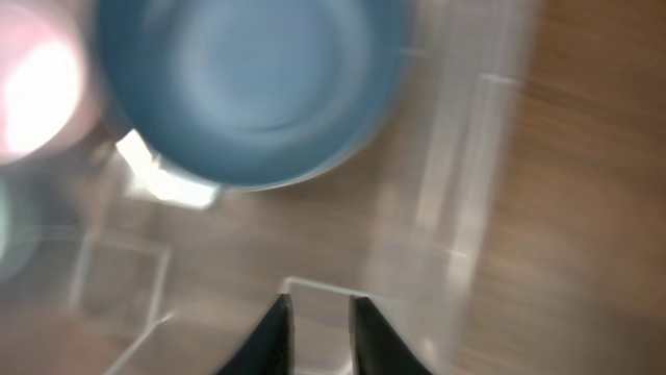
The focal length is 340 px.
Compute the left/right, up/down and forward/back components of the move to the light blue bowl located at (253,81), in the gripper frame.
5.9 cm left, 3.7 cm up, 19.2 cm forward

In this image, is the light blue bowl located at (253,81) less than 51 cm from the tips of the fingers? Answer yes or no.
yes

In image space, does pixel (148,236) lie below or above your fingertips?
above

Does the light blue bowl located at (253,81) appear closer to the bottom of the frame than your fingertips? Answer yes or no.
no

